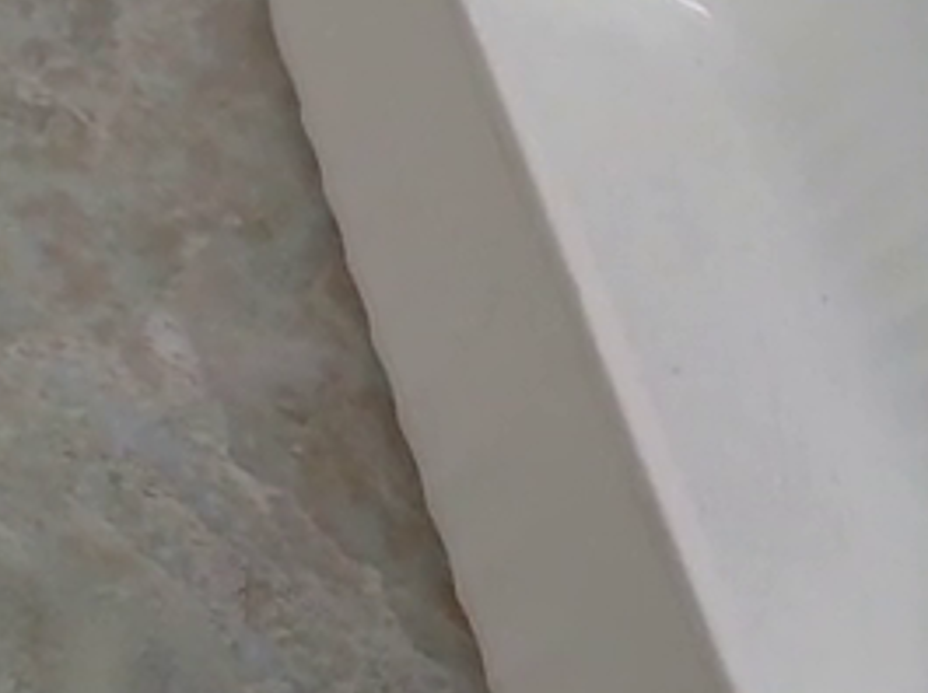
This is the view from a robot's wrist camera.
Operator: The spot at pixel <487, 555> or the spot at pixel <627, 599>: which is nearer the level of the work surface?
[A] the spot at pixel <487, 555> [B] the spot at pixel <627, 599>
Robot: A
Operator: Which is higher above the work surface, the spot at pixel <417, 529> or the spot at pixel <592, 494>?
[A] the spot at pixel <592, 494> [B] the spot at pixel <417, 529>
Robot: A
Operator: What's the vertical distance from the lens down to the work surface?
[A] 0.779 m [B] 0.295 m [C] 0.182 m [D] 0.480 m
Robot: C
